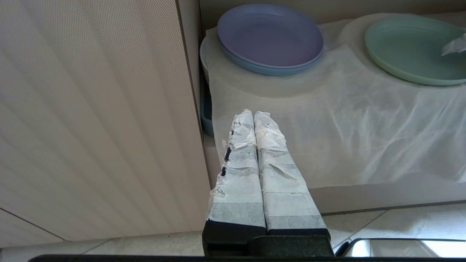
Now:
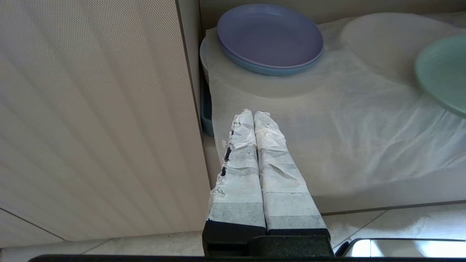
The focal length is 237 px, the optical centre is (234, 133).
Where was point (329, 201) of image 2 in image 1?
[329, 201]
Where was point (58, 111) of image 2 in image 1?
[58, 111]
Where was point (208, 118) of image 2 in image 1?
[208, 118]
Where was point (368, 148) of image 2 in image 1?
[368, 147]
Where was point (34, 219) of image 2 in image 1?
[34, 219]
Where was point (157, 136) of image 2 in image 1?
[157, 136]
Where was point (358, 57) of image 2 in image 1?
[357, 57]
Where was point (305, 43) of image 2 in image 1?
[305, 43]
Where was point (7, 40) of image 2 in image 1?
[9, 40]
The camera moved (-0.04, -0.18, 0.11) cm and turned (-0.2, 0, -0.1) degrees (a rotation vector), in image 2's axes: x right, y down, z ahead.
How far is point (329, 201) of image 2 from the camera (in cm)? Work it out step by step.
Same point in image 1: (329, 201)
Lens distortion: small
With the camera's turn undone = (329, 201) rotated by (0.2, 0, 0.1) degrees = (329, 200)
Parallax in y = 200 - 201 = -1 px, too small to triangulate
Estimated depth ≈ 62.8 cm
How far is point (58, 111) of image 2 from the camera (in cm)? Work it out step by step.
Same point in image 1: (58, 111)
Lens distortion: small
With the camera's turn undone = (58, 111) rotated by (0.2, 0, 0.1) degrees = (58, 110)
Parallax in y = 110 - 111 = -1 px, too small to triangulate
Estimated depth ≈ 26.6 cm
